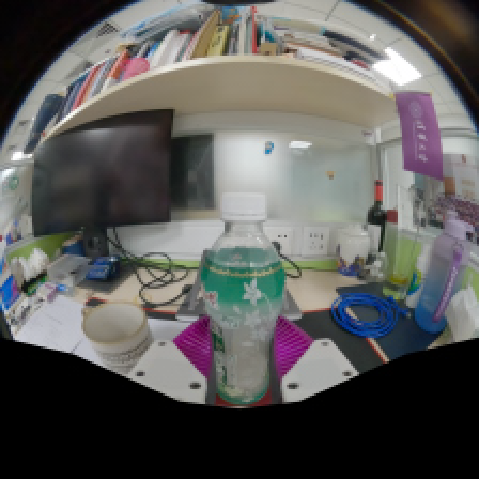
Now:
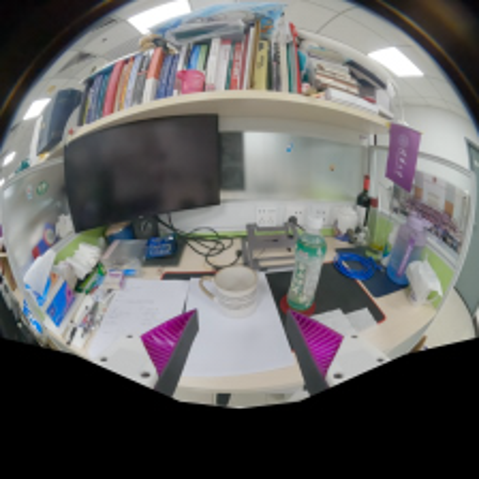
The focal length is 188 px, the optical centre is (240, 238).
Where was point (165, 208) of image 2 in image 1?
[109, 220]
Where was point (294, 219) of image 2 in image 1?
[277, 245]
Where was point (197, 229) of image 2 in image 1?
[150, 255]
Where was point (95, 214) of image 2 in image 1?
[48, 220]
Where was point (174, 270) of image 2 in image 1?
[102, 297]
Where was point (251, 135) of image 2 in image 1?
[218, 135]
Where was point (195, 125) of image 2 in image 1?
[147, 122]
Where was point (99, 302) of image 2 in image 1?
[31, 306]
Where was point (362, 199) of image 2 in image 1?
[375, 215]
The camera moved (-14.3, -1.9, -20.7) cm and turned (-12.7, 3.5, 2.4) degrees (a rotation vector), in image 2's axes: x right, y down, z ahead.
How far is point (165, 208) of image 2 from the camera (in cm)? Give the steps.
Same point in image 1: (109, 220)
Lens distortion: too large to triangulate
Depth by eye ≈ 58.5 cm
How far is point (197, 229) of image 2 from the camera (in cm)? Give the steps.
Same point in image 1: (150, 255)
Lens distortion: too large to triangulate
Depth by eye ≈ 72.8 cm
